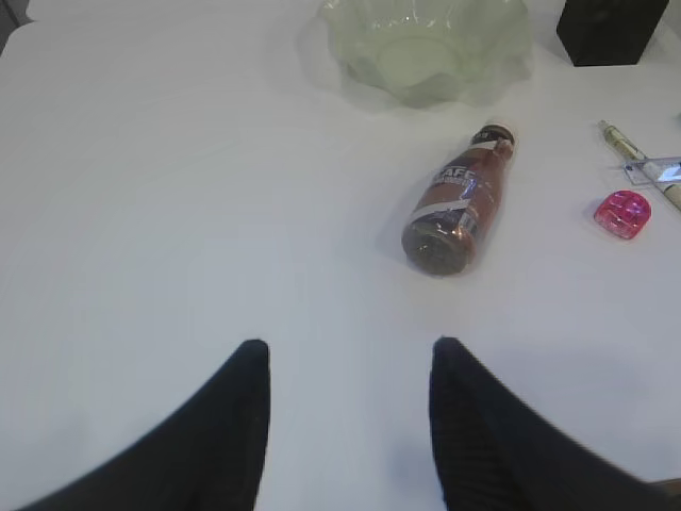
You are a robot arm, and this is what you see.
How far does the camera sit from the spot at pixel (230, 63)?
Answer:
58.1 cm
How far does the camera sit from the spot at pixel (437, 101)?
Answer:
53.9 cm
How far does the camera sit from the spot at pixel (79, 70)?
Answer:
57.1 cm
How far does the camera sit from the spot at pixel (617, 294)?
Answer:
41.1 cm
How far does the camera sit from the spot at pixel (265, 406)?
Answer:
11.3 cm
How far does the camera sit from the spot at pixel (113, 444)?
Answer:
34.5 cm
